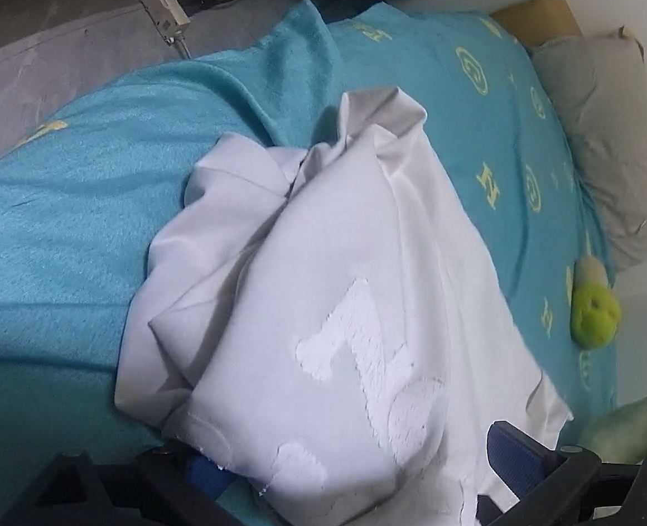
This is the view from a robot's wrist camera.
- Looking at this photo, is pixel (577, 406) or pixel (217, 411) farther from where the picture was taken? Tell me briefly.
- Pixel (577, 406), it's more distant.
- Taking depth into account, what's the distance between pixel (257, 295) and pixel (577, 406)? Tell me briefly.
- approx 0.70 m
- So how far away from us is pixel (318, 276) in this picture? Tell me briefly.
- Depth: 0.13 m.
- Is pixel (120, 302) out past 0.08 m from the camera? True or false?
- True
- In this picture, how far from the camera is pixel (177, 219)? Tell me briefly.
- I'd estimate 0.15 m.
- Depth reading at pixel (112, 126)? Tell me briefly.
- 0.16 m.
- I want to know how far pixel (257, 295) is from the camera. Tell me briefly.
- Roughly 0.12 m from the viewpoint.
